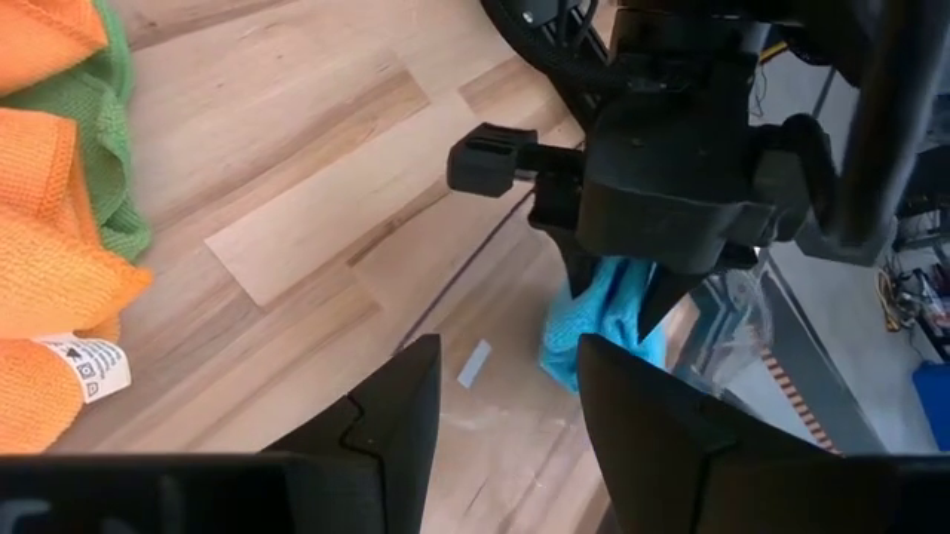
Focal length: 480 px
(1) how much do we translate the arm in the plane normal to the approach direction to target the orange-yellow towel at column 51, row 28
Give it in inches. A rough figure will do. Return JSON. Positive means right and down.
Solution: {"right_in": -7, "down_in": -3}
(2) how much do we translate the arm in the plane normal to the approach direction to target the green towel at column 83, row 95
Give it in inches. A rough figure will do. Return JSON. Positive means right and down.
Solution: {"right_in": -7, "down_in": -2}
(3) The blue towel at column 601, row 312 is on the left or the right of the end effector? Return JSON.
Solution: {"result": "right"}
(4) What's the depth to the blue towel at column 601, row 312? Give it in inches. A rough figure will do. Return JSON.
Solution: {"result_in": 10}
